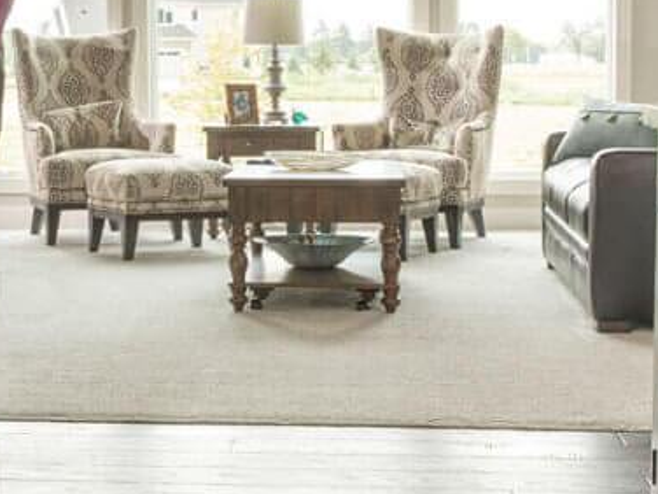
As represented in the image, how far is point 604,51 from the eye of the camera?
8.91m

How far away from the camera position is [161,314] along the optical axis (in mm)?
5721

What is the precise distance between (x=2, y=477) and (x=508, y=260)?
14.1 feet

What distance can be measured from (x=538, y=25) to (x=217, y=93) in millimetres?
1786

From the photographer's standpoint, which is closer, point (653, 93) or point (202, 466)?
point (202, 466)

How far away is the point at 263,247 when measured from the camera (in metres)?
6.66

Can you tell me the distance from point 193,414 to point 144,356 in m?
0.81

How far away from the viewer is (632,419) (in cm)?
415

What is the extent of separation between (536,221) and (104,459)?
18.1ft

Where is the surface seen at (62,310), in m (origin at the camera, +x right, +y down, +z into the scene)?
(-0.95, 0.23, 5.78)

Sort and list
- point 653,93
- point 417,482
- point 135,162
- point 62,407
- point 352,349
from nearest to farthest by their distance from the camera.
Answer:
point 417,482
point 62,407
point 352,349
point 135,162
point 653,93

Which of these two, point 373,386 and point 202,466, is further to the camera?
point 373,386

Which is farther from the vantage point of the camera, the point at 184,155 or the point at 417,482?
the point at 184,155

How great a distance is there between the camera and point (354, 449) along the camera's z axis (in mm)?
3777

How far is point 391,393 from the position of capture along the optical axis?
4.39 m

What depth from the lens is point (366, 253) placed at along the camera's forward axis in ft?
24.6

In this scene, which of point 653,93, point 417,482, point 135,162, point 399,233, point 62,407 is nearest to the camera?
point 417,482

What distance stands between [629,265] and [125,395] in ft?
6.45

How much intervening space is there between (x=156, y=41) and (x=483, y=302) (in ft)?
11.6

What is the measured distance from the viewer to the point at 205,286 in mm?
6458

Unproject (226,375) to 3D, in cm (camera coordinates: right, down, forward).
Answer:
(-29, 36, 461)

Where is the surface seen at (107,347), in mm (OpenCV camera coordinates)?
(-683, 312, 5015)

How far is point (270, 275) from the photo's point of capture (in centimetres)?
617
